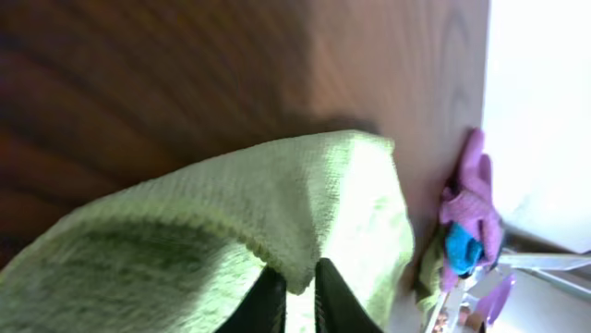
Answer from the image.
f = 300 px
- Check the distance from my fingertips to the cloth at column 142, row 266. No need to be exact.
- That's about 4 cm.
